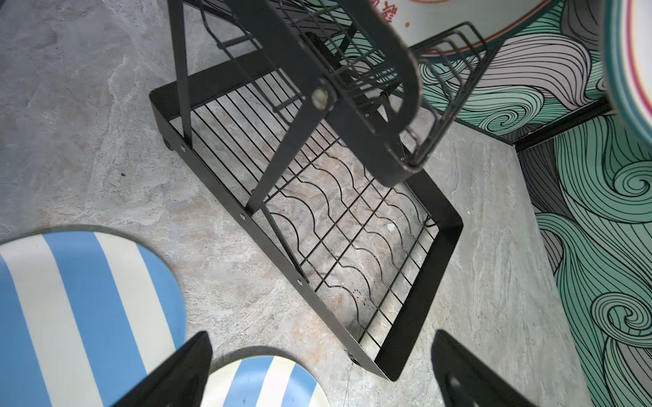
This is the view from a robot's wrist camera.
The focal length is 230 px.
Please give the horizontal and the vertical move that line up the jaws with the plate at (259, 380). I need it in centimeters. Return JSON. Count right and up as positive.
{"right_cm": -7.3, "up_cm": -20.1}
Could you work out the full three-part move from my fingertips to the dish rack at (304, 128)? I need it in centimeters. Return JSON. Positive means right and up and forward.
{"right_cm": -0.9, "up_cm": 6.9, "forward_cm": 6.1}
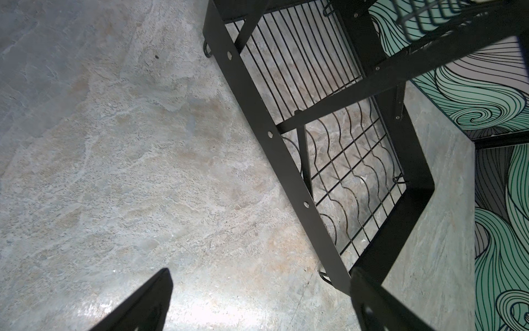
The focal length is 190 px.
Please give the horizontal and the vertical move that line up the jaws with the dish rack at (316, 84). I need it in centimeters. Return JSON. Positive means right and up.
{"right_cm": 9.8, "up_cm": 6.4}
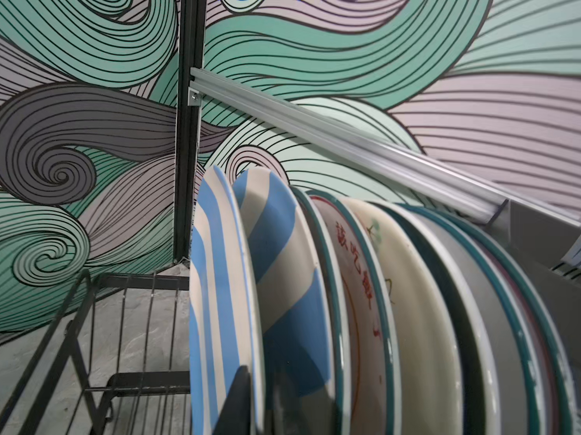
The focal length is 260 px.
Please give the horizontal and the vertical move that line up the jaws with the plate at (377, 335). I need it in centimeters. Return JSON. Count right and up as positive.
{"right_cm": 4.2, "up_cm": 1.6}
